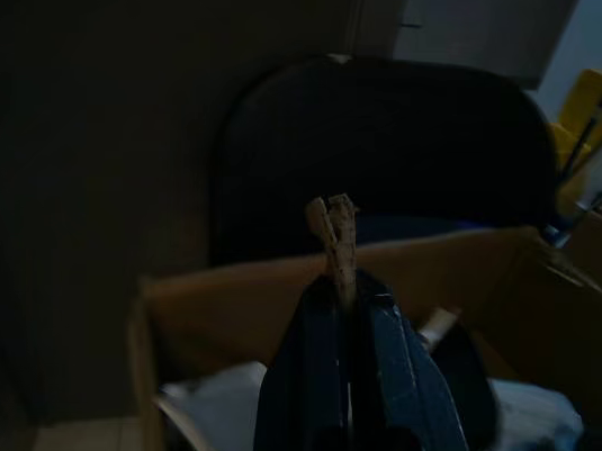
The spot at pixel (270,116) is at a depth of 444 millimeters.
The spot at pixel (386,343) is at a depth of 76 millimeters.
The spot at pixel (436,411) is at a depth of 66 millimeters.
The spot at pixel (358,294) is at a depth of 89 millimeters.
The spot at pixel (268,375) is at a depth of 78 millimeters.
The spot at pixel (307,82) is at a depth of 438 millimeters.
